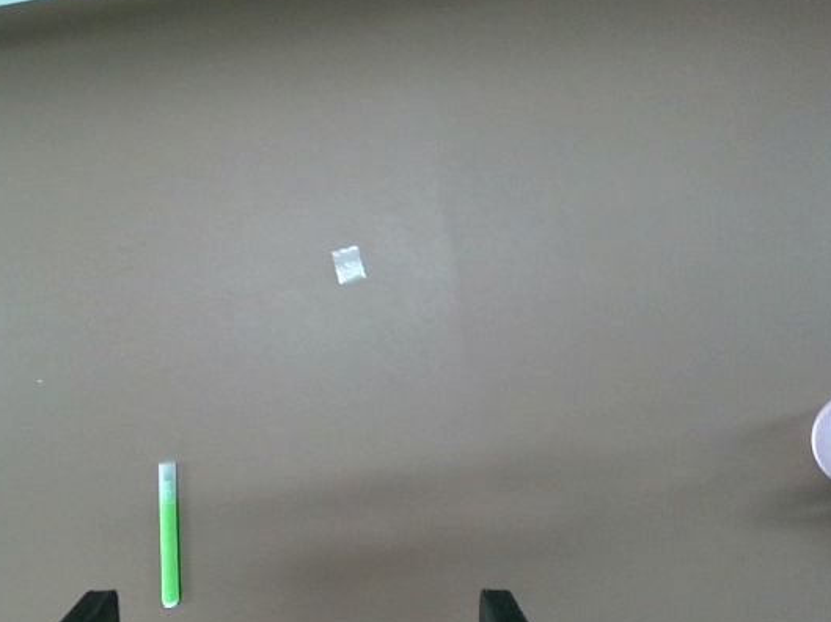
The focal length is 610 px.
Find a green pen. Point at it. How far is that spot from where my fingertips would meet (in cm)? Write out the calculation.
Where the fingertips would meet: at (301, 603), depth ≈ 16.4 cm
Green pen: at (168, 468), depth ≈ 55.3 cm
Forward = object depth − fingertip depth = 55.3 − 16.4 = 38.9 cm
Right of the fingertips ≈ -14.5 cm
Down from the fingertips ≈ 2.5 cm
Total distance = √(forward² + right² + down²) = √(38.9² + (-14.5)² + 2.5²) = 41.6 cm
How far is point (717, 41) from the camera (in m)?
0.522
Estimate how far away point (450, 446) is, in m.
0.542
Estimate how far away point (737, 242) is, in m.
0.525
